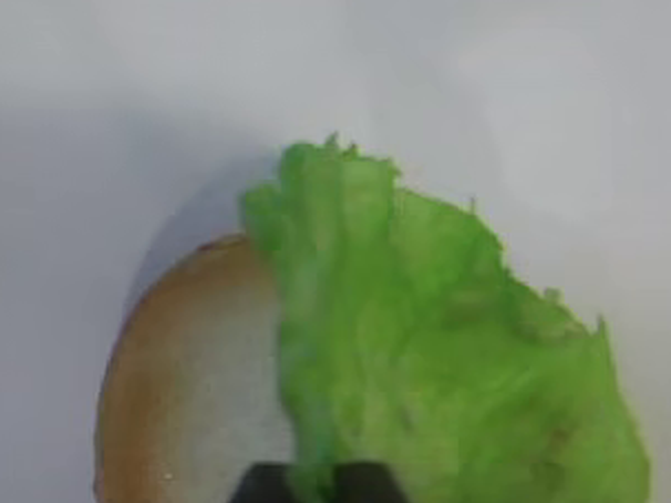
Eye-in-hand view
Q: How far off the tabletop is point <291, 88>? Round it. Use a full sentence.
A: Relative to the tabletop, the height of point <291, 88> is 0 cm.
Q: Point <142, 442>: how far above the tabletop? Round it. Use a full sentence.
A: Relative to the tabletop, the height of point <142, 442> is 2 cm.
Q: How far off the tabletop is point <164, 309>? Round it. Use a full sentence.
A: Point <164, 309> is 2 cm above the tabletop.
